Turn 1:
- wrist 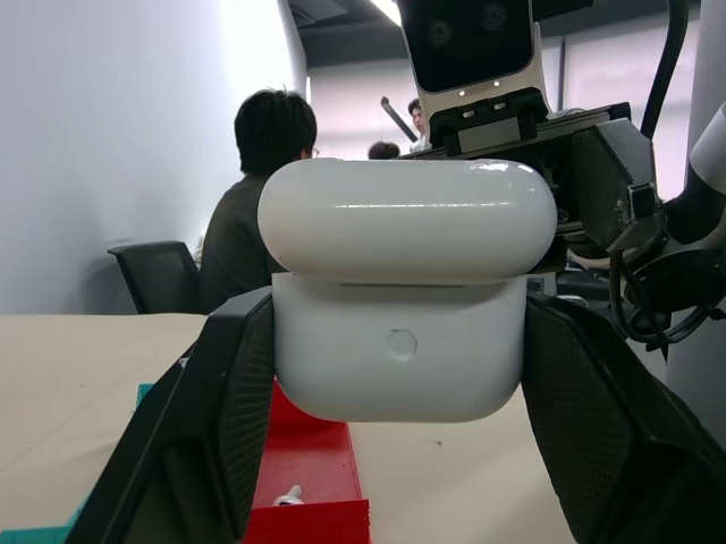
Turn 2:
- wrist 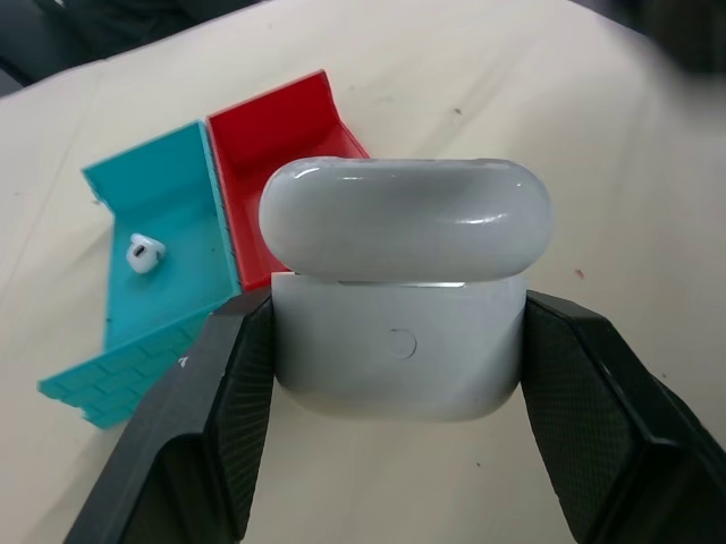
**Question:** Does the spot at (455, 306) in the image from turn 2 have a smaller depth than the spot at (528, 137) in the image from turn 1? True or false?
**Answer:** True

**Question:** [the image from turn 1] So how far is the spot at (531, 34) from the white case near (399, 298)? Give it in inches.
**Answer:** Roughly 4.5 inches

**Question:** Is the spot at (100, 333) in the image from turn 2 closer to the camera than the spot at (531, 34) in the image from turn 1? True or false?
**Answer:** False

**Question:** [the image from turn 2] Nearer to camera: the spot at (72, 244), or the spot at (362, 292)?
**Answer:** The spot at (362, 292)

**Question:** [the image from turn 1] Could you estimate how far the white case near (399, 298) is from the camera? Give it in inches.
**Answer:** Roughly 3.4 inches

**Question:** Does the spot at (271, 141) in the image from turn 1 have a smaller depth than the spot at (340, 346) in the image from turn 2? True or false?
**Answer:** False

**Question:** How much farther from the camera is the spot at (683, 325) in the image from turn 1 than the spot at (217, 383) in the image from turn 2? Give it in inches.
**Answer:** 8.2 inches

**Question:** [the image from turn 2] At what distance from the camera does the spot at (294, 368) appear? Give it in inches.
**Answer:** Roughly 3.4 inches

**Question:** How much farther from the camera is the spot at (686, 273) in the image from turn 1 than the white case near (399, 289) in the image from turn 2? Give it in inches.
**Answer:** 7.9 inches

